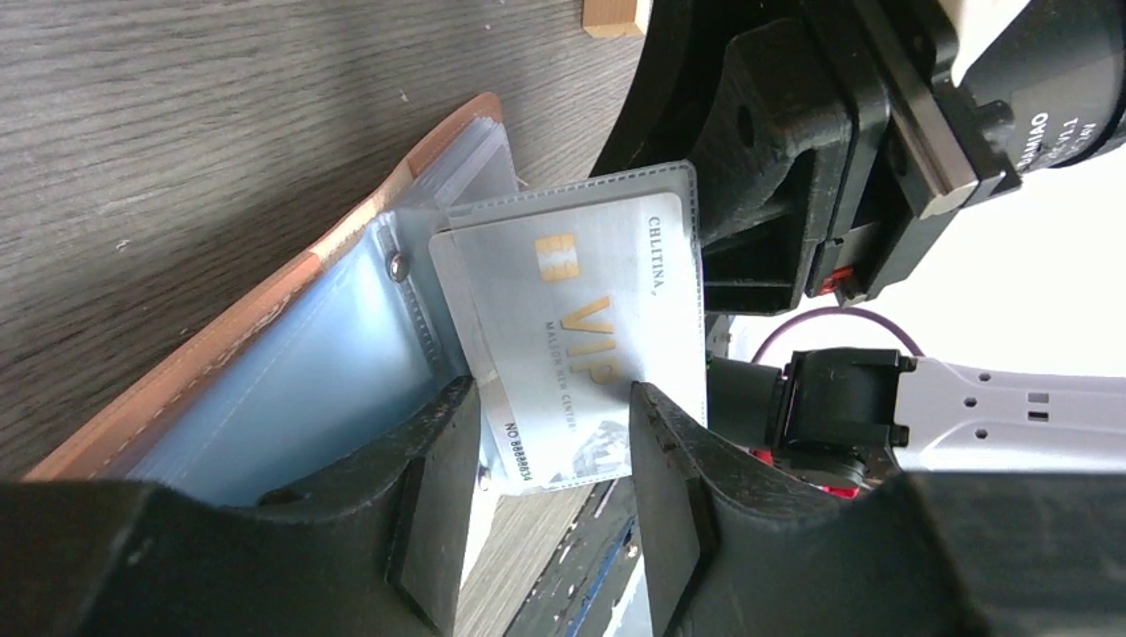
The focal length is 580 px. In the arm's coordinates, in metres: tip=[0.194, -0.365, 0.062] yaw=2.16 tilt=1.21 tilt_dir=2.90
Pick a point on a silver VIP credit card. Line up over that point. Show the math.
Silver VIP credit card: pixel (584, 305)
Going straight down, the gripper lands at: (553, 390)
Error right in the image ≈ -0.008 m, ignoring height (the point only appears right of the landing spot because of the viewpoint)
Error up in the image ≈ 0.024 m
Image right, in the arm's axes = (cos(yaw), sin(yaw)) = (cos(2.16), sin(2.16)) = (-0.556, 0.831)
Image up, in the arm's axes = (-sin(yaw), cos(yaw)) = (-0.831, -0.556)
Move = error right × image right + error up × image up = -0.008 × (-0.556, 0.831) + 0.024 × (-0.831, -0.556) = (-0.015, -0.020) m
New position = tip + move = (0.194, -0.365) + (-0.015, -0.020) = (0.179, -0.385) m
Distance to move = √((-0.015)² + (-0.020)²) = 0.025 m
Lined up already (within 0.02 m)? 0.025 ≥ 0.02, so no
